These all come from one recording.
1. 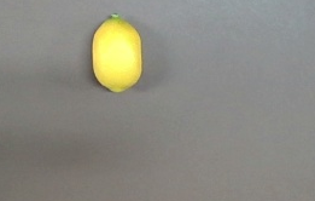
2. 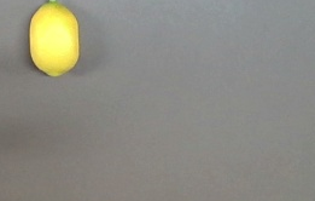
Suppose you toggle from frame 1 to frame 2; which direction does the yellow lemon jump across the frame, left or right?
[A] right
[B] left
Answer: B
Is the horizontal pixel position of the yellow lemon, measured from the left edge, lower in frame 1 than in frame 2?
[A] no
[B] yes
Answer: A
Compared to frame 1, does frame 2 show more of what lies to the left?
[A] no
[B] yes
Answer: A
